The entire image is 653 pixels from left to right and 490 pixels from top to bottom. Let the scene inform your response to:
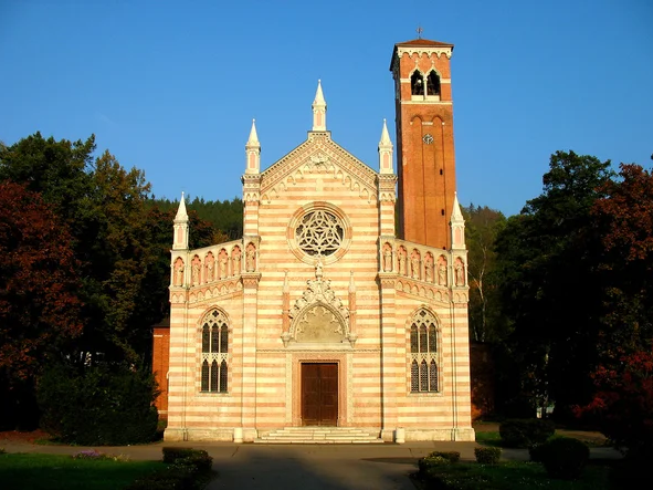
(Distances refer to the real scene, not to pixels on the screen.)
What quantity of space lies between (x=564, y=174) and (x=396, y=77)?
14892mm

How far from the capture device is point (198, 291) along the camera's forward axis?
114 feet

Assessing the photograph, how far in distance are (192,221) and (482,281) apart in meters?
25.2

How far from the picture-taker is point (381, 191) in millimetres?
35560

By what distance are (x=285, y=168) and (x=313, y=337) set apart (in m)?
8.47

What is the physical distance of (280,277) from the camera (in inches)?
1374

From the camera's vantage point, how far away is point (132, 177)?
49541 mm

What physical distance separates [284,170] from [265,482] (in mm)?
18176

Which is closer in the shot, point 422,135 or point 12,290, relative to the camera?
point 12,290

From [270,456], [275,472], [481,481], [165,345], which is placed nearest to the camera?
[481,481]

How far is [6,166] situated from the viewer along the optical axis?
42264 mm

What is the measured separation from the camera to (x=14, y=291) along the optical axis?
3470 centimetres

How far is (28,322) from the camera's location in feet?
116

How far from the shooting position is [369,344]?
34.2 metres

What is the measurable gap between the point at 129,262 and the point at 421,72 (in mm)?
23813

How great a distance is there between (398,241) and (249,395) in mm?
10089

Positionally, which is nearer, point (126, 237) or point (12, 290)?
point (12, 290)

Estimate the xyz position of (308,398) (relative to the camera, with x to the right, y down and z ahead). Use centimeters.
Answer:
(-83, 722, 3403)

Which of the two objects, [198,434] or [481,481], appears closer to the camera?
[481,481]

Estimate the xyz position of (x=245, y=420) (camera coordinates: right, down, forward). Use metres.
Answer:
(-3.68, 8.02, 33.07)

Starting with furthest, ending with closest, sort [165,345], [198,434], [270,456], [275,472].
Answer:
1. [165,345]
2. [198,434]
3. [270,456]
4. [275,472]

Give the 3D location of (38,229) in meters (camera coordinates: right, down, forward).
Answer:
(-14.11, -0.76, 35.45)

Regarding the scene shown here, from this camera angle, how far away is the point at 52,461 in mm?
24023
